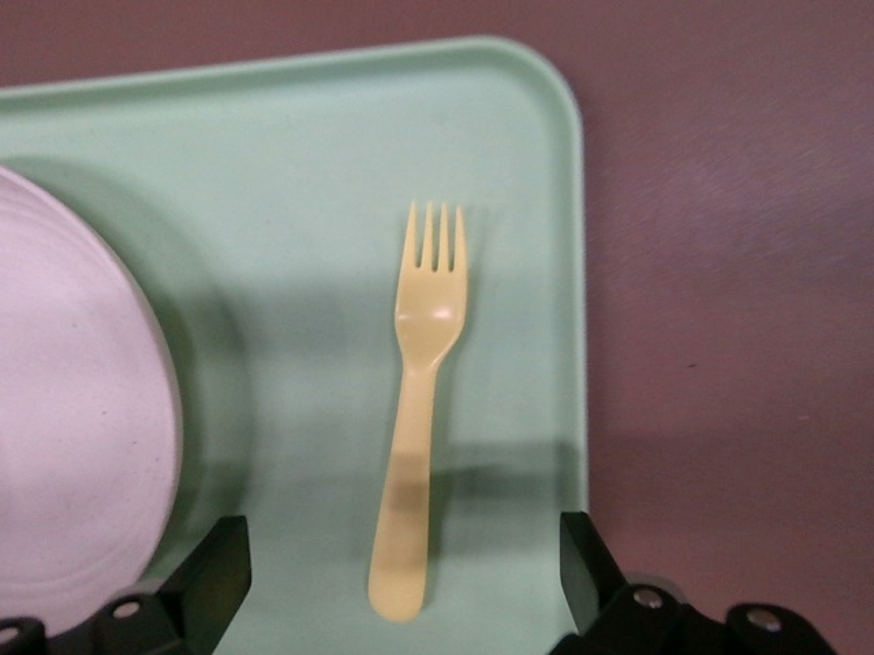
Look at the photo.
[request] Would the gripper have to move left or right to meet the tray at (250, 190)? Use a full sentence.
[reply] Relative to my fingers, the tray at (250, 190) is on my left.
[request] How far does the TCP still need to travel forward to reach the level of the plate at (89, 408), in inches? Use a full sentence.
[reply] The fingertips would come level with the plate at (89, 408) after a forward move of 2.1 inches.
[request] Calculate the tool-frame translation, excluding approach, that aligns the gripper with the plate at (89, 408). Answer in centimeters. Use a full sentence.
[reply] To line the gripper up with the plate at (89, 408) in its own frame, it should move 13.2 centimeters to the left and 2.2 centimeters up.
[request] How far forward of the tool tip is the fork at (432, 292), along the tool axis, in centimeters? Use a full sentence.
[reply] The fingertips would come level with the fork at (432, 292) after a forward move of 3.1 centimeters.
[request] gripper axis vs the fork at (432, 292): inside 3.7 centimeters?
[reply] no
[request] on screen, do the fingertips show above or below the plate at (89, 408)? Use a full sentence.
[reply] In the picture, the fingertips are below the plate at (89, 408).
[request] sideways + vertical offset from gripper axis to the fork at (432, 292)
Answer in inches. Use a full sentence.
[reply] Aligning the claw with the fork at (432, 292) in the gripper frame takes 0.3 inches to the right and 2.7 inches up.
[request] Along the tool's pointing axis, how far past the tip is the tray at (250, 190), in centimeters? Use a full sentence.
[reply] The axial distance from the jaws to the tray at (250, 190) is 4.5 centimeters.
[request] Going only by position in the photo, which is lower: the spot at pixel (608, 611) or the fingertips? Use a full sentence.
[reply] The spot at pixel (608, 611) is lower in the photo.
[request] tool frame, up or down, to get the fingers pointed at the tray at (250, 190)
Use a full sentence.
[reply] In gripper coordinates, pointing straight at the tray at (250, 190) requires the gripper to move up.
